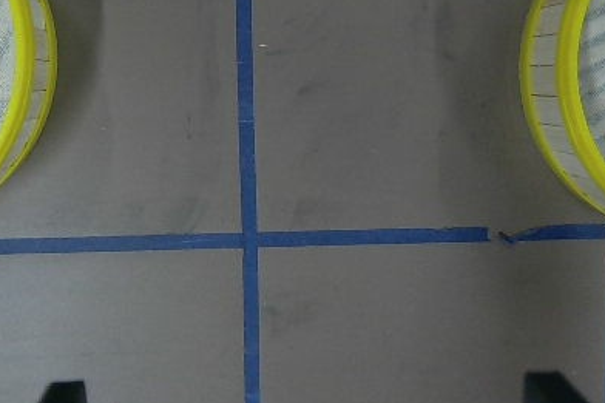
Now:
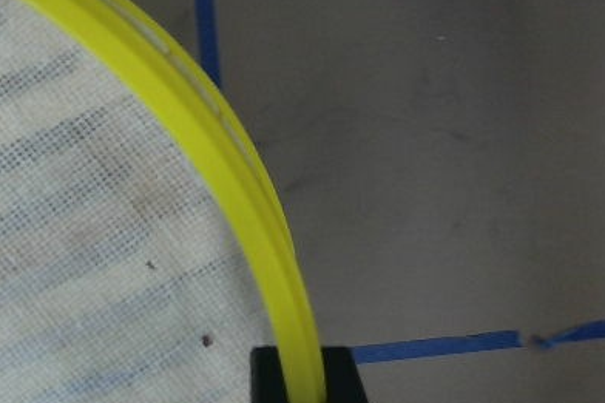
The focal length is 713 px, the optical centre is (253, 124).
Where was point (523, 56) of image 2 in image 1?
out of view
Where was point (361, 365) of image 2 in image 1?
[351, 246]
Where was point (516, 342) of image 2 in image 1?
[485, 237]
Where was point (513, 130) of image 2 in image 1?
[495, 56]
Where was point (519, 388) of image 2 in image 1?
[485, 276]
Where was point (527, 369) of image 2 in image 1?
[492, 261]
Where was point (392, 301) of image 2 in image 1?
[382, 194]
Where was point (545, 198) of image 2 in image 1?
[519, 116]
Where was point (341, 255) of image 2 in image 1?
[342, 151]
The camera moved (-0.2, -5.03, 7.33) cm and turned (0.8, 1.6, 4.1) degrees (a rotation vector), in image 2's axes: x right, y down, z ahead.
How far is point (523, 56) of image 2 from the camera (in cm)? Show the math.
Same point in image 1: out of view, so can't triangulate
Depth by eye ~ 38.1 cm
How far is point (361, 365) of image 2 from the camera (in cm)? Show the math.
Same point in image 1: (351, 246)
Lens distortion: small
Corrected for the turn = (351, 246) rotated by (-0.8, -1.6, -4.1) degrees = (340, 249)
Shift in y = 249 - 365 = -116 px
Pixels from centre = 249 - 124 = 125 px
Depth = (focal length * move down - pixels from centre * move ahead) / shift = (713 * (-5.03) - 125 * 7.33) / (-116) = (-3586.39 - 916.25) / (-116) = -4502.64 / (-116) = 38.8 cm
